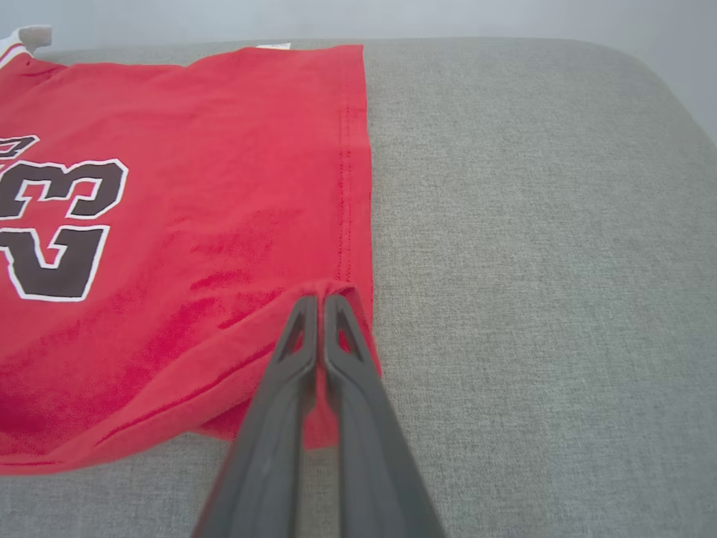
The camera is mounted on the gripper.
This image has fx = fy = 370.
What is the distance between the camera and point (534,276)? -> ~19.5 cm
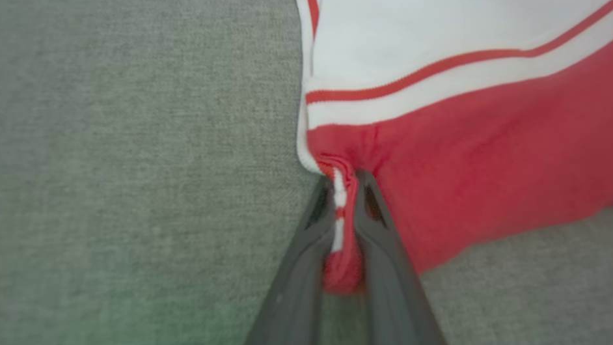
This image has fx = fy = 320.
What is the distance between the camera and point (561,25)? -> ~12.5 cm
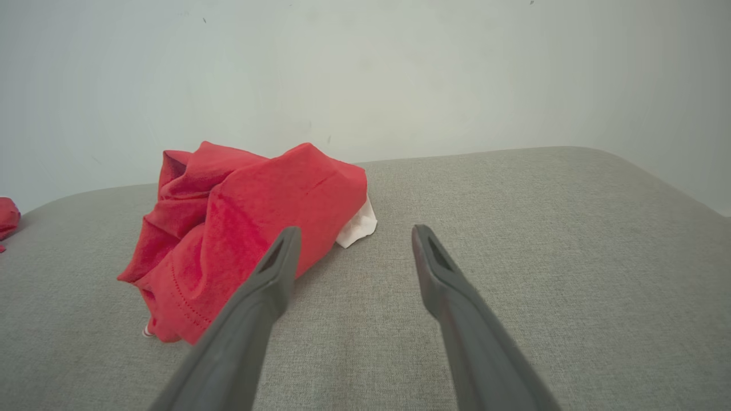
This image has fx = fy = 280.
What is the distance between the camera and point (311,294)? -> ~22.2 cm
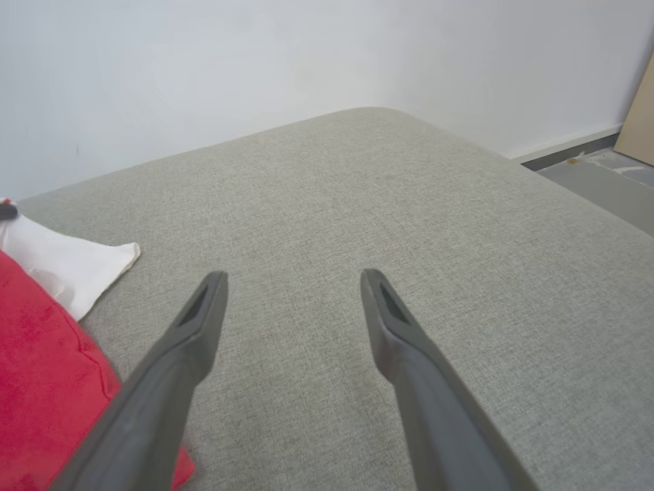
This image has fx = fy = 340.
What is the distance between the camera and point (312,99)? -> ~60.6 cm
